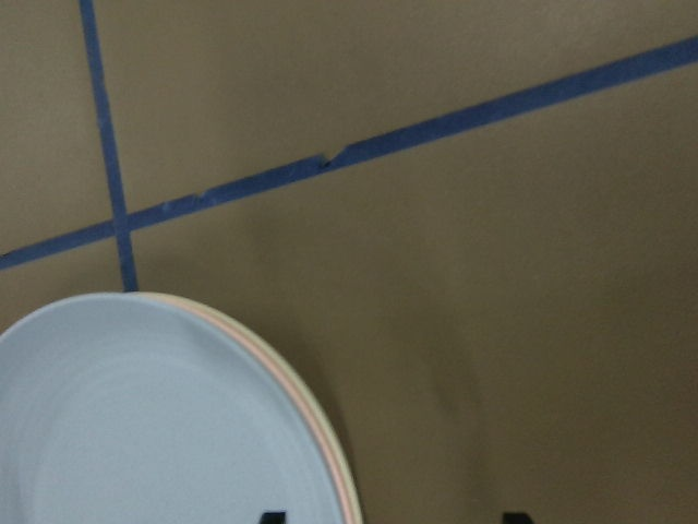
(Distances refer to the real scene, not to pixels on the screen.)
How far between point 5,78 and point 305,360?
0.271 m

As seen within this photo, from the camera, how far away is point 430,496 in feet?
0.747

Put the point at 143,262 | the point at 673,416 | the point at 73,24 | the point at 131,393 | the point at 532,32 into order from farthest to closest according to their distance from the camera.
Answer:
1. the point at 73,24
2. the point at 143,262
3. the point at 131,393
4. the point at 532,32
5. the point at 673,416

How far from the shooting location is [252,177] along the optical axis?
0.261 m

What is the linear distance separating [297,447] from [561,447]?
0.371 feet

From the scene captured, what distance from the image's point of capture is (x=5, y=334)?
0.250 meters

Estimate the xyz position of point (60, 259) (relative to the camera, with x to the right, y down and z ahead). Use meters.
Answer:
(-0.173, -0.001, 0.301)

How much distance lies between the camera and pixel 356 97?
24.5 centimetres

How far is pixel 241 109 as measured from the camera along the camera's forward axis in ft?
0.871

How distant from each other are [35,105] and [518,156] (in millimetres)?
291

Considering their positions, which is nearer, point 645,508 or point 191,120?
point 645,508

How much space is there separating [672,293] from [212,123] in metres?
0.231

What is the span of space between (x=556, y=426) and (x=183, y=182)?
22.0 cm

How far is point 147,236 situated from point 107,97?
0.087 m

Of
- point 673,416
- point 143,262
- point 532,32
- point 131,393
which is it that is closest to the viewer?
point 673,416

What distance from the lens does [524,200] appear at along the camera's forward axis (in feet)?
0.716

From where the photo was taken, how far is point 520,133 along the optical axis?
21.9 cm

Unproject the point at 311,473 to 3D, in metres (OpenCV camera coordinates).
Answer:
(-0.017, 0.094, 0.222)

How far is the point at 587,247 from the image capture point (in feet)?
0.689

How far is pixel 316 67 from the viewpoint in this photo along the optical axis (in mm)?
252

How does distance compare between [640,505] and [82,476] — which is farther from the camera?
[82,476]

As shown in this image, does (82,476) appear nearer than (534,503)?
No

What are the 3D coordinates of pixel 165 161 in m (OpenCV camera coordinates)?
(-0.103, -0.055, 0.281)
